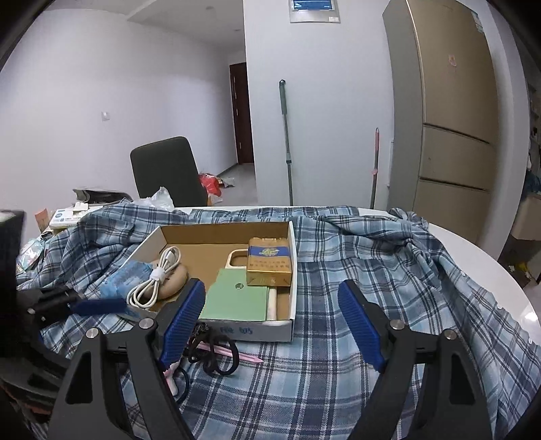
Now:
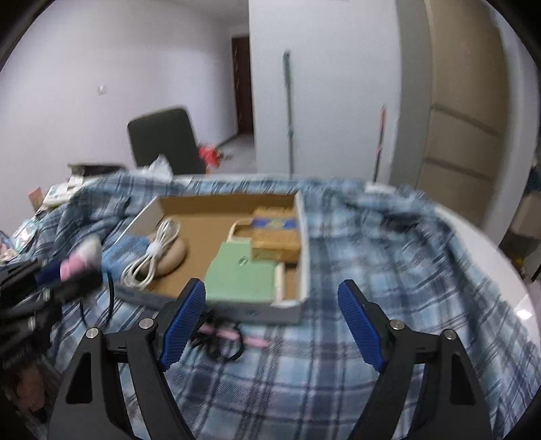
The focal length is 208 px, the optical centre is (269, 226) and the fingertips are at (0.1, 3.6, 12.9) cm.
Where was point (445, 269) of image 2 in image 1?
[435, 284]
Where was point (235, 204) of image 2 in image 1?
[232, 234]
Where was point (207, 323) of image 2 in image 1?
[205, 341]
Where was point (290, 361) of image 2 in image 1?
[283, 376]
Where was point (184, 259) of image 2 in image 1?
[185, 284]
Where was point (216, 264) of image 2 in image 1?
[215, 288]
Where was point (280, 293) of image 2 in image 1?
[274, 314]
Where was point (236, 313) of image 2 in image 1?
[232, 332]
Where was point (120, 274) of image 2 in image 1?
[125, 296]
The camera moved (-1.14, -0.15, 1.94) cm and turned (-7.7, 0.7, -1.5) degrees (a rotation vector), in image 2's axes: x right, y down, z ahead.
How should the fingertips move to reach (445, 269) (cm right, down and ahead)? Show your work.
Same point in image 1: (435, 284)
Lens distortion: too large to triangulate
Estimated depth ≈ 17.7 cm
Right of the camera ≈ 20.9 cm
Down from the camera ≈ 5.1 cm
From the fingertips = (right, down, depth) − fingertips = (20.9, 5.1, 17.7) − (0.1, 3.6, 12.9) = (20.8, 1.5, 4.8) cm
Would closing now pinch that exact spot? no
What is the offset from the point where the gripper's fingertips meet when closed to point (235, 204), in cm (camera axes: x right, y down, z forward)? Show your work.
Same point in image 1: (232, 234)
Lens distortion: small
Without the rotation = (232, 234) rotated by (7.7, -0.7, 1.5) degrees = (229, 205)
Disparity in x = 229 − 235 = -6 px, too small to triangulate
Estimated depth ≈ 31.6 cm
Right of the camera = (x − centre x) × depth / focal length = (235 − 269) × 31.6 / 208 = -5.2 cm
Down from the camera = (y − centre y) × depth / focal length = (204 − 226) × 31.6 / 208 = -3.3 cm
From the fingertips = (right, down, depth) − fingertips = (-5.2, -3.3, 31.6) − (0.1, 3.6, 12.9) = (-5.3, -6.9, 18.7) cm
Would closing now pinch that exact spot? no
